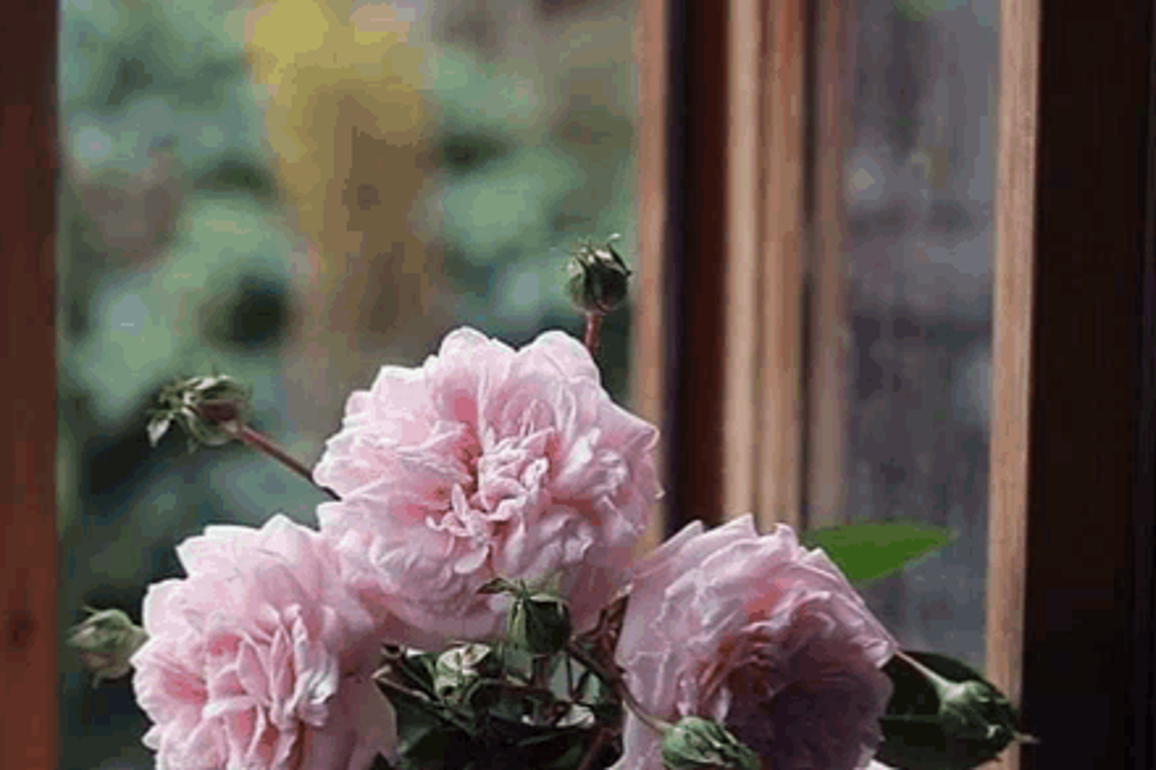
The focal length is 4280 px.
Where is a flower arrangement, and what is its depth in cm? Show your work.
Pixel: (524, 634)
Edges: (90, 618), (1004, 697)
Size in the image = √((1004 - 90)² + (697 - 618)²) = 917 px
Actual size ≈ 25.7 cm
Distance = focal length · actual size / size in the image = 4280 · 25.7 / 917 = 120.0 cm
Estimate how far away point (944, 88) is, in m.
1.550
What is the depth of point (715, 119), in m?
1.751
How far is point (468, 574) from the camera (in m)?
1.189
